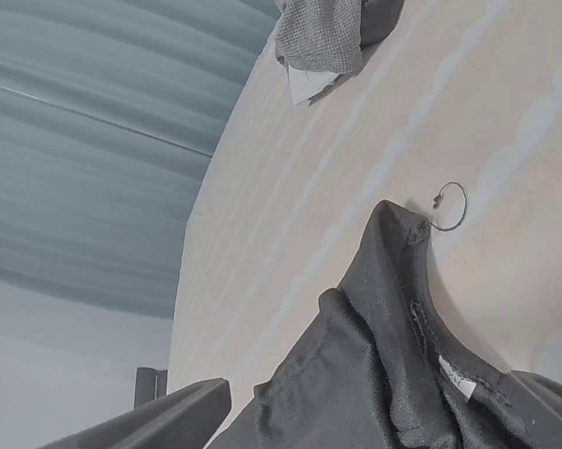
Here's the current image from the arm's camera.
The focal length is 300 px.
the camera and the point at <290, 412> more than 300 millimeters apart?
nope
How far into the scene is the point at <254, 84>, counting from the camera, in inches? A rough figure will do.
roughly 35 inches
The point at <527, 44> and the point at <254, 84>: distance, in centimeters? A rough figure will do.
roughly 86 centimeters
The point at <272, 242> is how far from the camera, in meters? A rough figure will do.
roughly 0.34 meters
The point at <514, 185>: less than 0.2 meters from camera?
yep
